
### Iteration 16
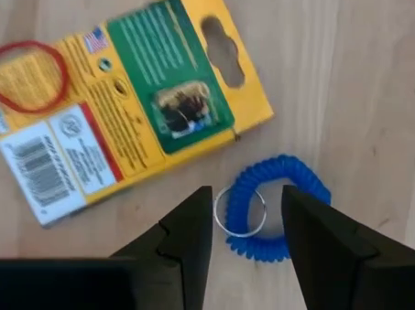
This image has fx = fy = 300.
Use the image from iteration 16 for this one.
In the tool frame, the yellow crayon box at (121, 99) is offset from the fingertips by 5.2 centimeters to the left, 3.0 centimeters up and 2.9 centimeters forward.

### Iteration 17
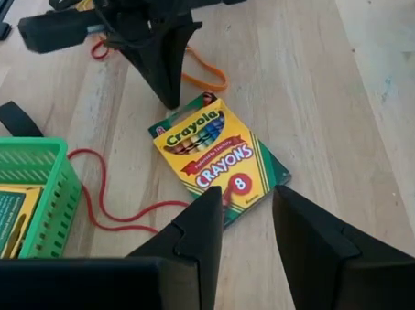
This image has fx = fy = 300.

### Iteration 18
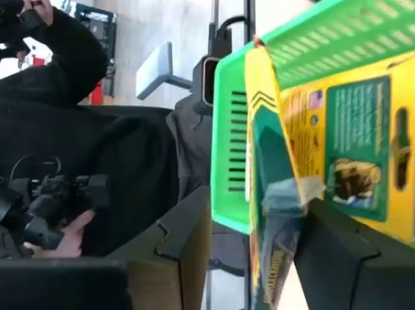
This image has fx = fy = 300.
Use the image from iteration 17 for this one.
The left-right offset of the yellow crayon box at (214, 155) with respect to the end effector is 1.3 centimeters to the left.
